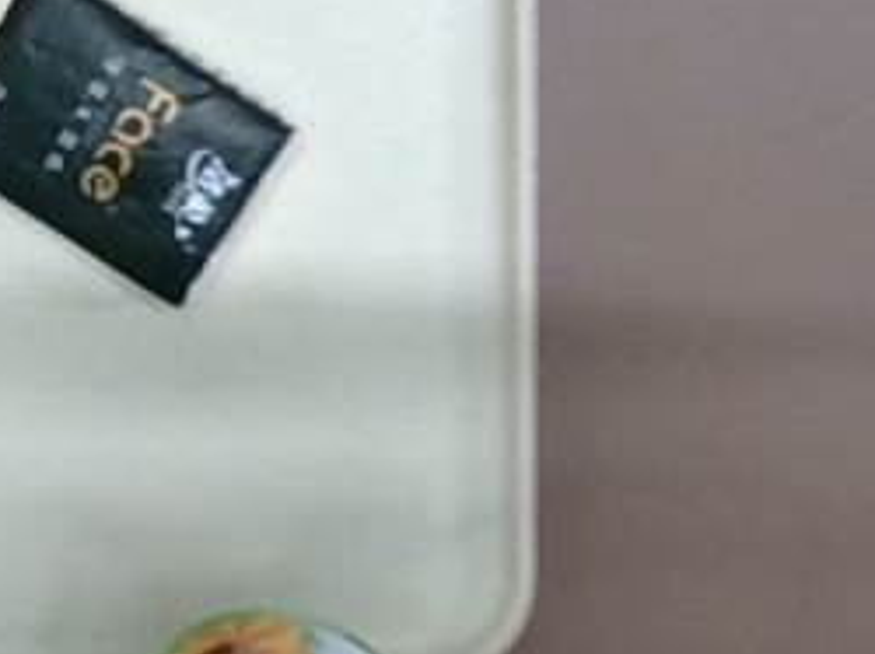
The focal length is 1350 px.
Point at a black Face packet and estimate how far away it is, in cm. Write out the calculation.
Location: (85, 117)
Edges: (50, 223), (165, 43)
Size in pixels = √((165 - 50)² + (223 - 43)²) = 214 px
Actual size ≈ 5.1 cm
Depth = focal length · actual size / size in pixels = 1350 · 5.1 / 214 = 32.2 cm
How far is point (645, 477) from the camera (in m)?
0.37
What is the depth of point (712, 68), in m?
0.34
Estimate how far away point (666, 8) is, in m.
0.34
